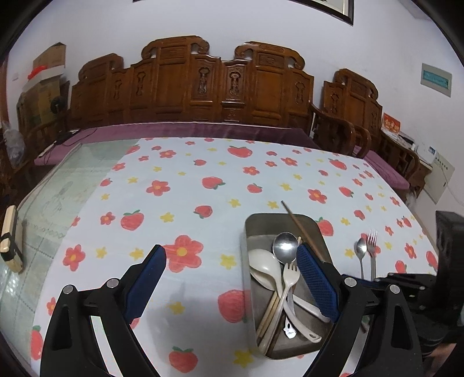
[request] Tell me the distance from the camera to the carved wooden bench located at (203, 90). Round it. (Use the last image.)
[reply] 1.07 m
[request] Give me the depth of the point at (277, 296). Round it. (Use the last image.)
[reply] 0.21 m
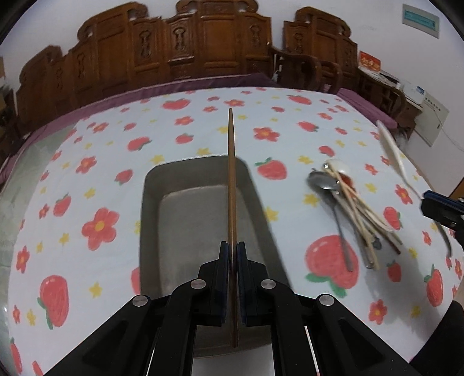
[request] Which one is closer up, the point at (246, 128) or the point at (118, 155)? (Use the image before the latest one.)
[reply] the point at (118, 155)
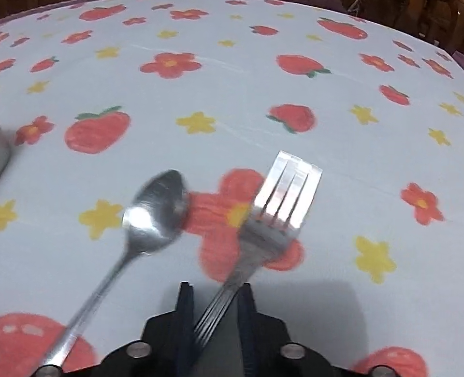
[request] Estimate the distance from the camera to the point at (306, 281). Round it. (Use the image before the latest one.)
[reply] 0.18 m
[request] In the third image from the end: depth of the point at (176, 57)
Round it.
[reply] 0.94 m
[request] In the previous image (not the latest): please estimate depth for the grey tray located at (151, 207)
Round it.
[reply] 0.20 m
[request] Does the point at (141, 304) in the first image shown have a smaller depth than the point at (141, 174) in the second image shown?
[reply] yes
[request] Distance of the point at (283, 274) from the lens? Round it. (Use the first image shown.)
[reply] 0.22 m
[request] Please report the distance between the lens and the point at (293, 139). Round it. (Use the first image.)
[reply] 1.04 m
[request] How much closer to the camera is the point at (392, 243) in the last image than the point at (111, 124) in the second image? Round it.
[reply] 0.27 m
